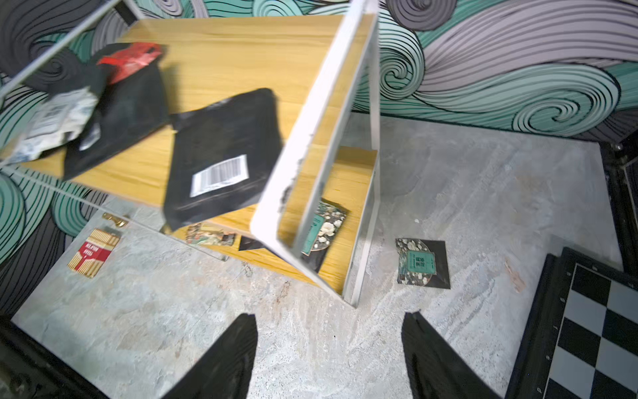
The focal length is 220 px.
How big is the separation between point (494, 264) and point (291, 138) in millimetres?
428

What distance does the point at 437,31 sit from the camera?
42.4 centimetres

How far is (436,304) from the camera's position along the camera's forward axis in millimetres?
369

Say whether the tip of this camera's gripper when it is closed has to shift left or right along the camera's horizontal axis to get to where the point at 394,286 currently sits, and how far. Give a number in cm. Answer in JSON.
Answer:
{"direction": "right", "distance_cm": 12.2}

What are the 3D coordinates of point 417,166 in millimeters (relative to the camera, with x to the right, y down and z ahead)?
(202, -62, 485)

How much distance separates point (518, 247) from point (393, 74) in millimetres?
407

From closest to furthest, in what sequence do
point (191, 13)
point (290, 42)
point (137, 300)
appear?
point (290, 42), point (137, 300), point (191, 13)

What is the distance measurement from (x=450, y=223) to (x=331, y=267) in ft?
0.905

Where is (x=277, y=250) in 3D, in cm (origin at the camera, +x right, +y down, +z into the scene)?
(-2.2, 2.3, 10.4)

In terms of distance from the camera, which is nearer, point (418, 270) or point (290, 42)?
point (290, 42)

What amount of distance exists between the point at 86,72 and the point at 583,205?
2.325ft

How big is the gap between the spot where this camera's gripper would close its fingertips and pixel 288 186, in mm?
57

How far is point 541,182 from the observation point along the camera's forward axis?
422mm

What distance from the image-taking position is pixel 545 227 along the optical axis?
38.8 centimetres

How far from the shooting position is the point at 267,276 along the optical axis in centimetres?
44.4

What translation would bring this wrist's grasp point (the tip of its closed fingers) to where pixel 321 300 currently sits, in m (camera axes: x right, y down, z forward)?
(-0.005, 0.124, 0.311)

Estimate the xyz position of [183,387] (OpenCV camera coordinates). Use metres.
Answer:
(-0.038, 0.048, 0.061)

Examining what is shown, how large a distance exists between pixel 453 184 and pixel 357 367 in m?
0.358

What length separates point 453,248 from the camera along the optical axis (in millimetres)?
400

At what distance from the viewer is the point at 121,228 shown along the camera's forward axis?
0.562 metres

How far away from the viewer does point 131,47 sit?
221mm

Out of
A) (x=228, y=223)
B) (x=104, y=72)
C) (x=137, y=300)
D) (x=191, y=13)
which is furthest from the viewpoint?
(x=191, y=13)

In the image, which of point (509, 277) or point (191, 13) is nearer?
point (509, 277)

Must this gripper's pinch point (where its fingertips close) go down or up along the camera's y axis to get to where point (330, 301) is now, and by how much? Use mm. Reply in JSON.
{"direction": "down", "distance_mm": 125}

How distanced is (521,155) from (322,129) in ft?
1.664

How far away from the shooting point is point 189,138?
150 mm

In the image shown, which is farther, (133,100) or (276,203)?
(133,100)
